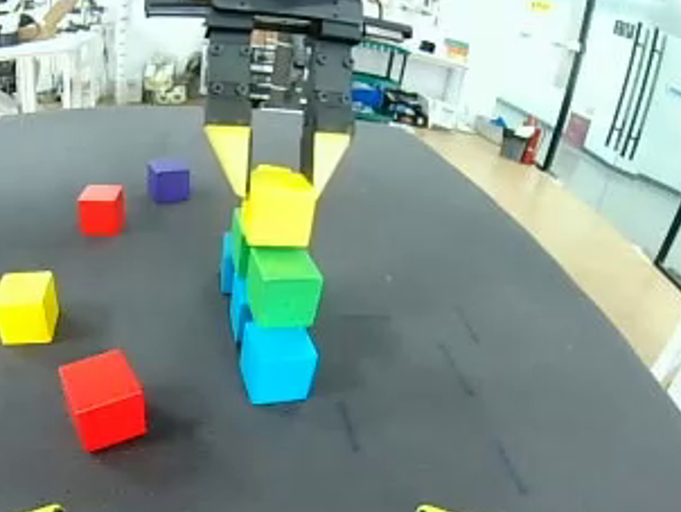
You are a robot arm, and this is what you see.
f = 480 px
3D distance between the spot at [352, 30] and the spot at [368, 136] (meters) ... 0.501
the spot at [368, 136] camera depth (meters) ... 0.721
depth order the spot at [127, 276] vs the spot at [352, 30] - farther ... spot at [127, 276]
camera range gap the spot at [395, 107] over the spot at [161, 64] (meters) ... 0.769
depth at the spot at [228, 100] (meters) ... 0.218
